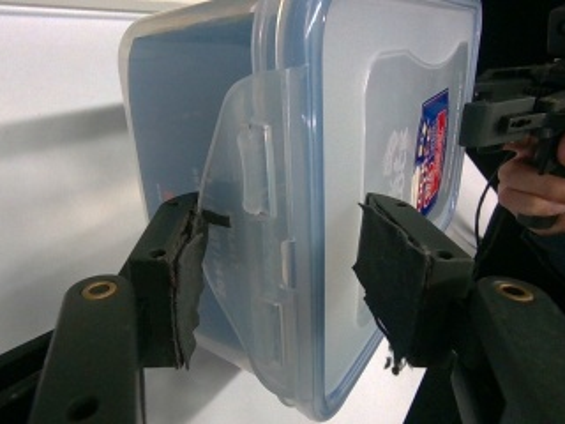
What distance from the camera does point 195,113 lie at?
110mm

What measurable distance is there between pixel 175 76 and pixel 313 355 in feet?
0.292

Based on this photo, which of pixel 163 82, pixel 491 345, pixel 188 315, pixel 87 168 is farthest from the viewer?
pixel 87 168

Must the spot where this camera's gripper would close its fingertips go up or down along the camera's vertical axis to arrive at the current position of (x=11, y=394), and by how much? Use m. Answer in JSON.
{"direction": "down", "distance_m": 0.022}

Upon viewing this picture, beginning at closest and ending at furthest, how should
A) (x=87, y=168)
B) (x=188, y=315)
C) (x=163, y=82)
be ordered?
(x=188, y=315)
(x=163, y=82)
(x=87, y=168)

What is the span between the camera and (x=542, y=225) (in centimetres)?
29.3

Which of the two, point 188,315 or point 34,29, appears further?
point 34,29

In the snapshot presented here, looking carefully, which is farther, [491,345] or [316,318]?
[316,318]

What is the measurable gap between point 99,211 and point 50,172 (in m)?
0.027

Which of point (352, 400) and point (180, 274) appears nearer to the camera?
point (180, 274)

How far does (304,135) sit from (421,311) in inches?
1.77

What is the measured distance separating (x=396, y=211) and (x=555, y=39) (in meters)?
0.253

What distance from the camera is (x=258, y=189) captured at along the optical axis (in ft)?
0.313

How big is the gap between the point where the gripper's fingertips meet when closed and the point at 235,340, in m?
0.045

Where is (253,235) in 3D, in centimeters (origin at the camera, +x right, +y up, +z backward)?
(-0.8, -0.6, -10.1)

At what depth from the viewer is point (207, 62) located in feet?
0.321

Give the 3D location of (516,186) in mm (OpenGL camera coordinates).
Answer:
(164, 18, -285)

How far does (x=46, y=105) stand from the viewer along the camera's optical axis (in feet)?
0.571

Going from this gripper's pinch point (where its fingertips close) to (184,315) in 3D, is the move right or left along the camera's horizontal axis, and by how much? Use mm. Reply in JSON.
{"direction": "left", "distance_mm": 21}

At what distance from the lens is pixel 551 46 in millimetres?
271

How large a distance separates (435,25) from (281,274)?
5.73 inches

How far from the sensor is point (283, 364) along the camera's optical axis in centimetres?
11.5

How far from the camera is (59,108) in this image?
0.583 ft

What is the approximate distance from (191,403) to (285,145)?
11.8 cm

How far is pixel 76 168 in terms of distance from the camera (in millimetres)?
168

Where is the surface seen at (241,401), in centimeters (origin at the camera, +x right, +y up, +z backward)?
(-1.8, -8.3, -16.6)

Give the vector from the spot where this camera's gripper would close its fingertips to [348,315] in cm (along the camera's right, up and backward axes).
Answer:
(2.4, -2.9, -2.3)
